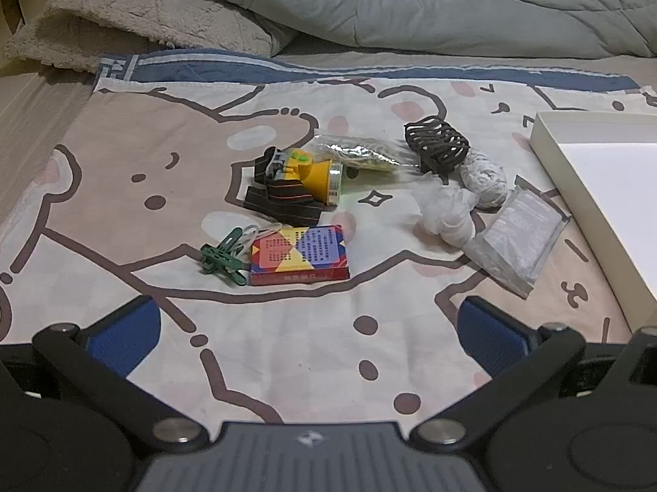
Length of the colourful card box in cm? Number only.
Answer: 9.2
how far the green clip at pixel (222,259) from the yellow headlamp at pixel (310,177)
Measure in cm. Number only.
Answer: 13.5
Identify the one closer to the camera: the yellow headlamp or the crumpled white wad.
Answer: crumpled white wad
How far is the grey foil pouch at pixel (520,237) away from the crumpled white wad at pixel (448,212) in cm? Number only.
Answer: 8.2
